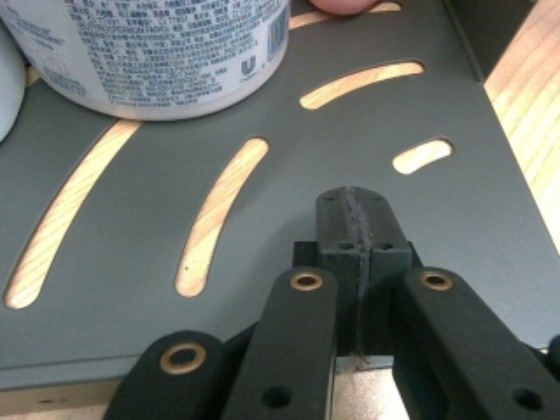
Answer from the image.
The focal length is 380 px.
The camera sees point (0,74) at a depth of 11.7 cm.
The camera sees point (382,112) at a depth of 13.7 cm.
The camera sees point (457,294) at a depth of 6.2 cm.
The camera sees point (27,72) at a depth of 13.5 cm.
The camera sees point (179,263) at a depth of 10.7 cm.
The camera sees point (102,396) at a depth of 8.0 cm.
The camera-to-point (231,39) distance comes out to 10.9 cm.
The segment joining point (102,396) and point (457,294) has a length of 7.3 cm.
